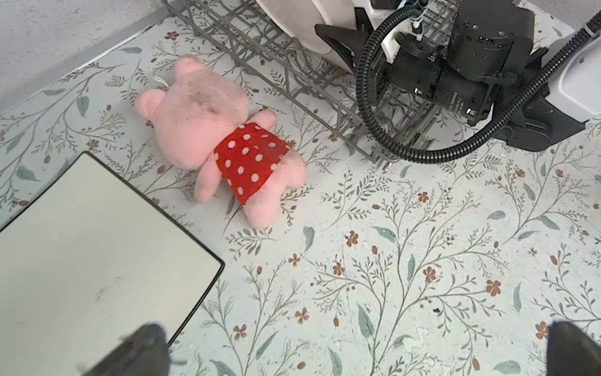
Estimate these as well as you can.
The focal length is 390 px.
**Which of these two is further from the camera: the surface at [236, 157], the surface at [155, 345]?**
The surface at [236, 157].

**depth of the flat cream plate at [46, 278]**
46.5 centimeters.

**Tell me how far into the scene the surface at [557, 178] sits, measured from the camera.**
49.5 centimeters.

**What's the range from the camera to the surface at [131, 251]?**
47.0 centimeters.

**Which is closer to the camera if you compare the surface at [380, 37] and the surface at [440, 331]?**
The surface at [380, 37].

